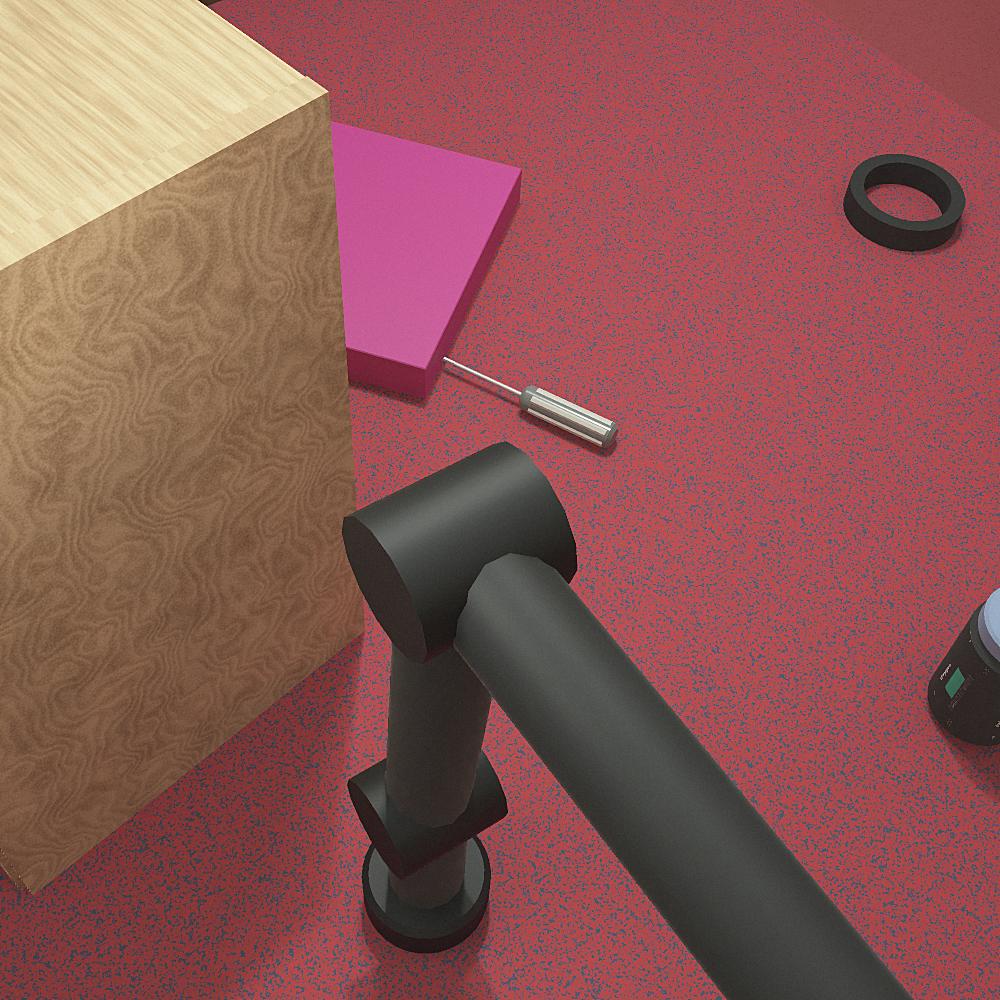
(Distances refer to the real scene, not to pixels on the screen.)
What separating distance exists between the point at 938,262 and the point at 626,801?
2.792 feet

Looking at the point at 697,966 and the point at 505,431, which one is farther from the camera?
the point at 505,431

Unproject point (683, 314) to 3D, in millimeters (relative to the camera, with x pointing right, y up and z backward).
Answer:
(150, 152, -1073)

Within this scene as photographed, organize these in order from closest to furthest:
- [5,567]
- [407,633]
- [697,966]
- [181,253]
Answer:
1. [407,633]
2. [181,253]
3. [5,567]
4. [697,966]

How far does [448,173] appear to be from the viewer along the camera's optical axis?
1108mm

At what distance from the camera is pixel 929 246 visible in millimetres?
1129

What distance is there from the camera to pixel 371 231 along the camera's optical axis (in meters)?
1.062

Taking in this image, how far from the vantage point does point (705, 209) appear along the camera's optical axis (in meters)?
1.150

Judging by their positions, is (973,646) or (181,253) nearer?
(181,253)

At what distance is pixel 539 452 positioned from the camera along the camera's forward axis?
98.1 centimetres

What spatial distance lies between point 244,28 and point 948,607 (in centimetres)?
85.0

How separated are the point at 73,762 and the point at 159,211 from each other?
1.115ft

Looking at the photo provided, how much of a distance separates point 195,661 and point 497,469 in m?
0.357

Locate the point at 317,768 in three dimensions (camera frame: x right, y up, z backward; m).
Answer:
(-0.115, -0.169, -0.824)

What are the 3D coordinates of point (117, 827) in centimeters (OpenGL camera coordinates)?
(-23.2, -19.8, -79.4)

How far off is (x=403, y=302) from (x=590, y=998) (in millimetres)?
528

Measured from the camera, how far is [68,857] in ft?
2.532

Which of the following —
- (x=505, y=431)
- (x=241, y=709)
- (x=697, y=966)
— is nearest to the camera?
(x=697, y=966)

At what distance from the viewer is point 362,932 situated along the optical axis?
765 mm

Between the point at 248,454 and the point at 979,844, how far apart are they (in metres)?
0.511

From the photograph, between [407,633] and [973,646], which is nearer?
[407,633]

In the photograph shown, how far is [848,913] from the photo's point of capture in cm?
78.6

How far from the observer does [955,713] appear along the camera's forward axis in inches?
32.97
